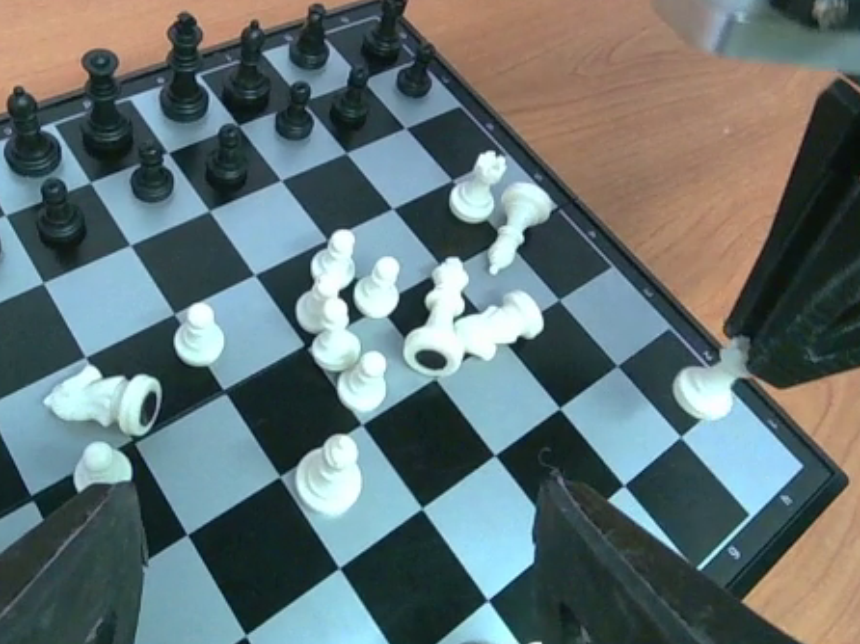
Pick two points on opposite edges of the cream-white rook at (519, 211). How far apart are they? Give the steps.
Real size ≈ 3.2 cm
Endpoints: (487, 250), (539, 188)
Apparent size = √((539 − 487)² + (250 − 188)²) = 81 px
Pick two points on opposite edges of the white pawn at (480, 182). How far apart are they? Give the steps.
Real size ≈ 2.9 cm
Endpoints: (462, 220), (495, 153)
Apparent size = √((495 − 462)² + (220 − 153)²) = 75 px
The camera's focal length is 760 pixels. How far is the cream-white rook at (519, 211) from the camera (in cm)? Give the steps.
Distance = focal length × real size ÷ apparent size = 760 × 3.2 ÷ 81 = 30.0 cm
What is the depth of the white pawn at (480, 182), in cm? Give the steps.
Distance = focal length × real size ÷ apparent size = 760 × 2.9 ÷ 75 = 29.4 cm
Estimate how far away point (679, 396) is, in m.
0.24
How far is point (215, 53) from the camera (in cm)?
32.5
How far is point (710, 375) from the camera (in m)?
0.23
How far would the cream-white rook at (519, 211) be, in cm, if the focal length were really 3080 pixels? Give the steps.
Distance = focal length × real size ÷ apparent size = 3080 × 3.2 ÷ 81 = 121.7 cm
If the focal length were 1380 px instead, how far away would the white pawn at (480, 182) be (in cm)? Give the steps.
Distance = focal length × real size ÷ apparent size = 1380 × 2.9 ÷ 75 = 53.4 cm
